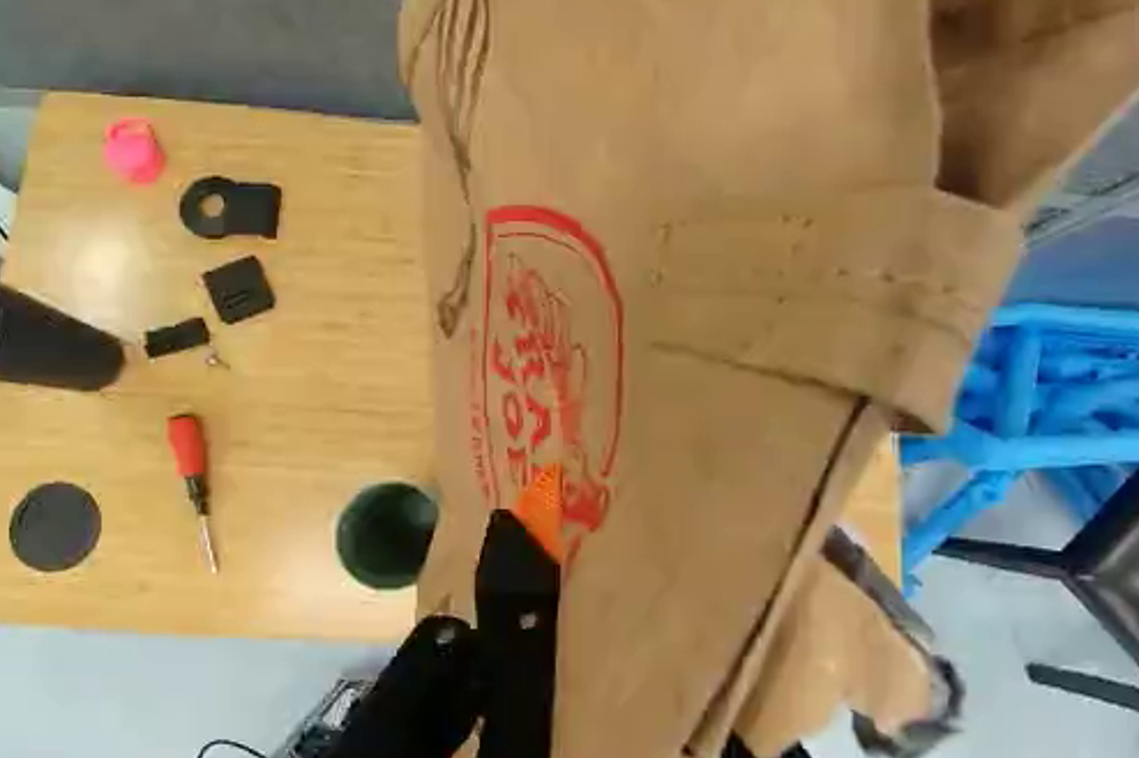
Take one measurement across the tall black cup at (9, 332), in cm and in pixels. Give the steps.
Actual span ≈ 7.7 cm
Endpoints: (3, 378), (16, 293)
Span in the image = √((16 - 3)² + (378 - 293)²) = 86 px
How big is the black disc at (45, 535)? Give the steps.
Actual span ≈ 9.6 cm
Endpoints: (21, 560), (88, 493)
Span in the image = √((88 - 21)² + (560 - 493)²) = 95 px
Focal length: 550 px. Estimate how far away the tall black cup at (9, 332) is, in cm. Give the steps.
Distance = focal length · actual span / span in the image = 550 · 7.7 / 86 = 49.2 cm
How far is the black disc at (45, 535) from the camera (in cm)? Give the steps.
Distance = focal length · actual span / span in the image = 550 · 9.6 / 95 = 55.6 cm
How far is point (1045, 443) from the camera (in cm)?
98.3
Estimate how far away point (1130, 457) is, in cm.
96.9
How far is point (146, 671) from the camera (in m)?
1.22
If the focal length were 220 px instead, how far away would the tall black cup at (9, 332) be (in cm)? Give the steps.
Distance = focal length · actual span / span in the image = 220 · 7.7 / 86 = 19.7 cm
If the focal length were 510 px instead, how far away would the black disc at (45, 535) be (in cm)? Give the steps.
Distance = focal length · actual span / span in the image = 510 · 9.6 / 95 = 51.5 cm
